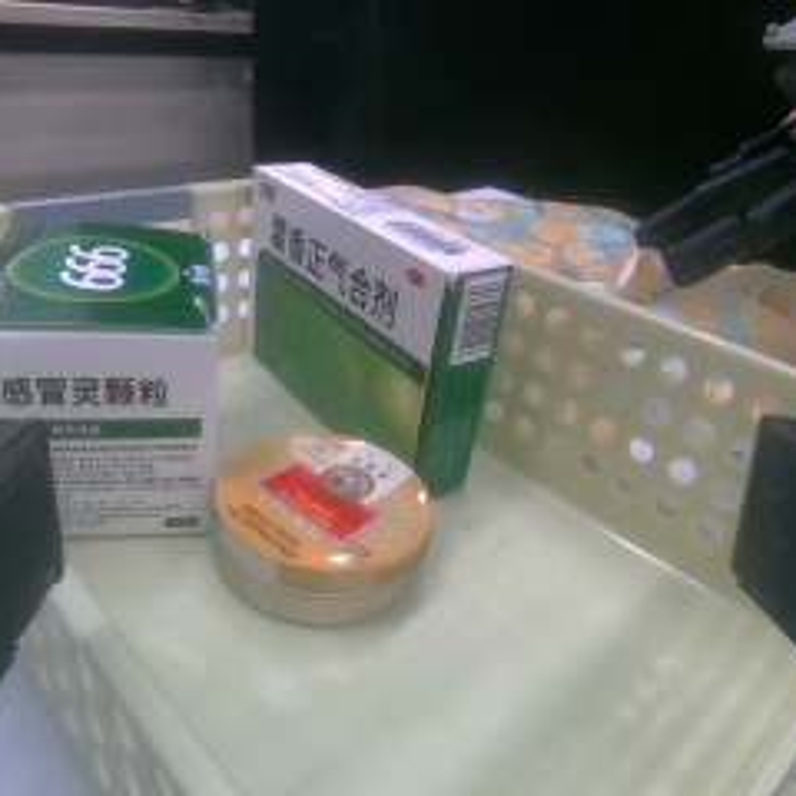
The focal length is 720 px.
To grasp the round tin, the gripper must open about 0.065 metres.
